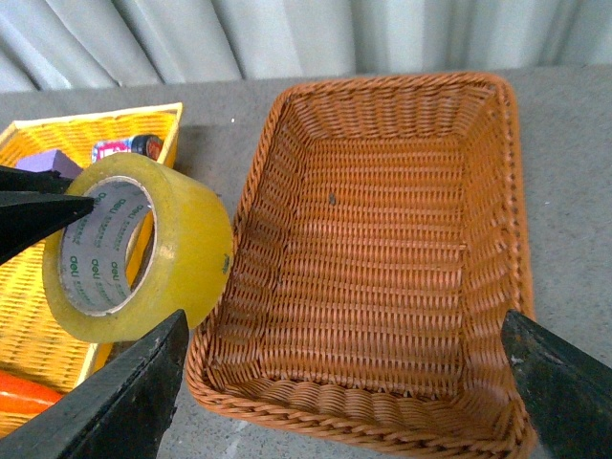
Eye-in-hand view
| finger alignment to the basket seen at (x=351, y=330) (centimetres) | 3.0 right; 16.7 down |
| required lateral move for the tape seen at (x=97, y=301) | left |
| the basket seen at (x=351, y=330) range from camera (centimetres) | 32.9 |
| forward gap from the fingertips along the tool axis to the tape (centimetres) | 10.4 |
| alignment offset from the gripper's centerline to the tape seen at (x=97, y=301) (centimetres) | 13.7 left; 8.2 down |
